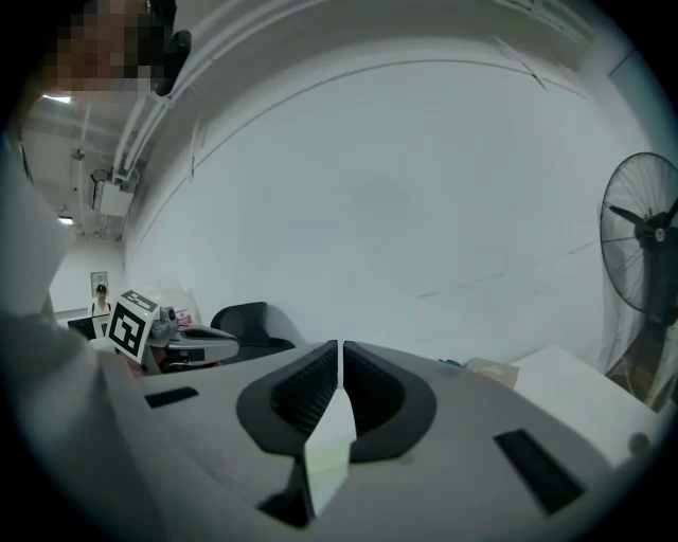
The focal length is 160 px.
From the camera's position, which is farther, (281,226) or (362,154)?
(281,226)

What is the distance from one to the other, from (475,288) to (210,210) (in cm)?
137.0

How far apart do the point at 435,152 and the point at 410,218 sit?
28.9 cm

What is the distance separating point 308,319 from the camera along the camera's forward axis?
0.63 m

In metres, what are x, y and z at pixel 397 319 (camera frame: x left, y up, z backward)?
(-0.201, -0.182, -0.530)

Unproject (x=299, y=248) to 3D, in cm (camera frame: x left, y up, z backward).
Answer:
(16.5, 7.8, -62.8)

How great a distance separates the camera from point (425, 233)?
1.638ft

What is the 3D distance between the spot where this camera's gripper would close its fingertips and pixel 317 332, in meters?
0.56

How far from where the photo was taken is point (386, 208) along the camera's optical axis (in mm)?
533

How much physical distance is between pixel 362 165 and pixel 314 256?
0.40 meters

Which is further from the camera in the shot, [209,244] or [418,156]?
[209,244]

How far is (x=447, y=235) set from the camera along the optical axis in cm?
47.8

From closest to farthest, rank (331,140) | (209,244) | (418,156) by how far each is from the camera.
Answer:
(418,156)
(331,140)
(209,244)

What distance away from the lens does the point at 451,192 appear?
1.528 feet

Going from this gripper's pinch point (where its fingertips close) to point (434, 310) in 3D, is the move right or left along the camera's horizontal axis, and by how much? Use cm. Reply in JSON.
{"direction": "right", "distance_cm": 33.1}

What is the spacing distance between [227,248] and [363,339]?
2.637 feet

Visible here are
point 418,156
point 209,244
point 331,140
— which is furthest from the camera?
point 209,244

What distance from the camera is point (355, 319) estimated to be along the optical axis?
574mm

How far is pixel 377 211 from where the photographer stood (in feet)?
1.78

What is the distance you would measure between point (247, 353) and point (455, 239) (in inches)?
37.40

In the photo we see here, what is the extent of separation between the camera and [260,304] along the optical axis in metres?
0.62

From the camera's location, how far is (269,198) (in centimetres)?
66.3

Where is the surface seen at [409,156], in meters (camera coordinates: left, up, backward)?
(-0.256, 0.416, -0.499)

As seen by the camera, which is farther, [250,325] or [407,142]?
[250,325]

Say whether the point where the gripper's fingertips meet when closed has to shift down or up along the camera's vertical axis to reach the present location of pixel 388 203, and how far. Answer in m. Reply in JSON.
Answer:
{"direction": "up", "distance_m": 0.278}

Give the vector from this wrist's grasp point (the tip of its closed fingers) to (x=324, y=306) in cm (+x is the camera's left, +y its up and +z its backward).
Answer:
(5.4, -9.7, -49.9)

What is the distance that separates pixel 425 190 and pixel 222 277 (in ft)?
3.39
